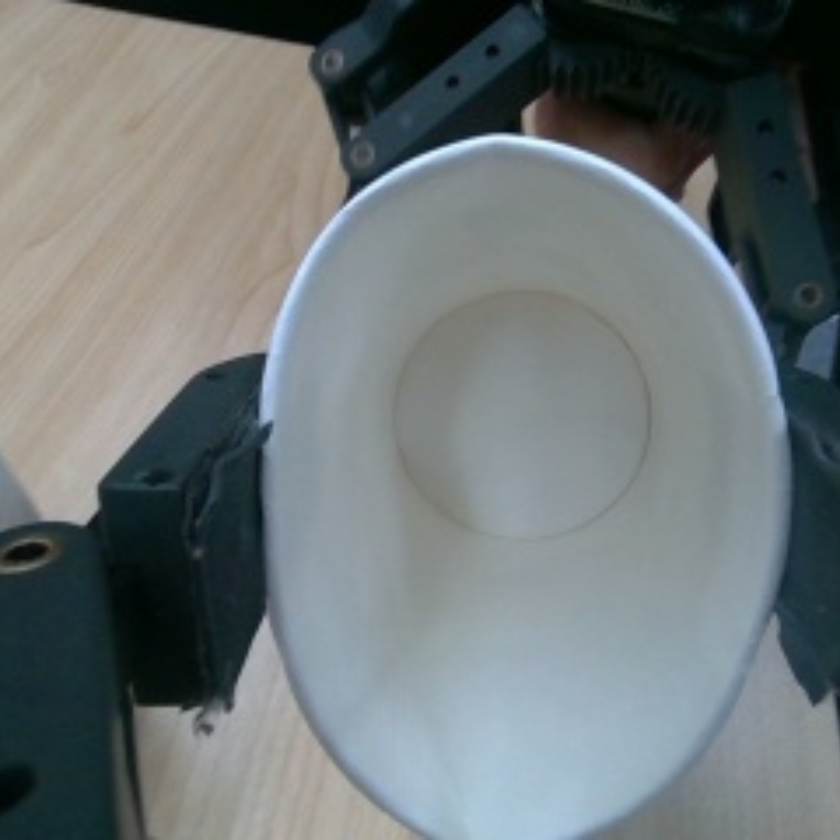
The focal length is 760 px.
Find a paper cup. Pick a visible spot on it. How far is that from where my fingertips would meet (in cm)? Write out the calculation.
Where the fingertips would meet: pixel (523, 463), depth ≈ 11.2 cm
Paper cup: pixel (519, 474), depth ≈ 13.8 cm
Ahead = object depth - fingertip depth = 13.8 - 11.2 = 2.6 cm
Right of the fingertips ≈ 0.2 cm
Down from the fingertips ≈ 0.3 cm
Total distance = sqrt(ahead^2 + right^2 + down^2) = sqrt(2.6^2 + 0.2^2 + 0.3^2) = 2.6 cm
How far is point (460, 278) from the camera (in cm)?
11.9
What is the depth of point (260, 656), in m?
0.233
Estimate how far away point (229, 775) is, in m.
0.211
